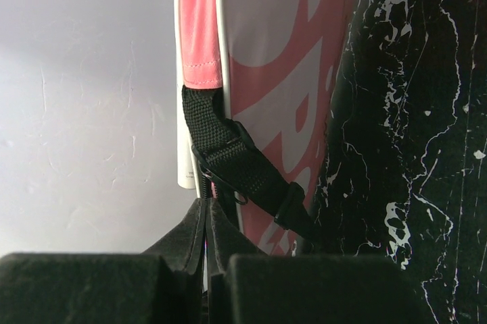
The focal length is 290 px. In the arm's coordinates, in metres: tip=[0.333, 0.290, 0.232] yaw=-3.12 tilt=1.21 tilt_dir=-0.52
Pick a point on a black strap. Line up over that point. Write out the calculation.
Black strap: at (233, 163)
Where the gripper would land: (456, 152)
Gap right in the image ≈ 0.016 m (measured in the arm's xy plane; from this camera angle, the point appears left of the landing spot)
Gap up in the image ≈ 0.027 m (measured in the arm's xy plane; from this camera angle, the point appears below the landing spot)
Image right, in the arm's axes = (cos(yaw), sin(yaw)) = (cos(-3.12), sin(-3.12)) = (-1.000, -0.022)
Image up, in the arm's axes = (-sin(yaw), cos(yaw)) = (0.022, -1.000)
Move = gap right · image right + gap up · image up = 0.016 · (-1.000, -0.022) + 0.027 · (0.022, -1.000) = (-0.015, -0.027) m
Goal = tip + move = (0.333, 0.290) + (-0.015, -0.027) = (0.318, 0.263) m
Length of the move = √((-0.015)² + (-0.027)²) = 0.031 m
Lined up before moving (within 0.02 m)? 0.031 ≥ 0.02, so no
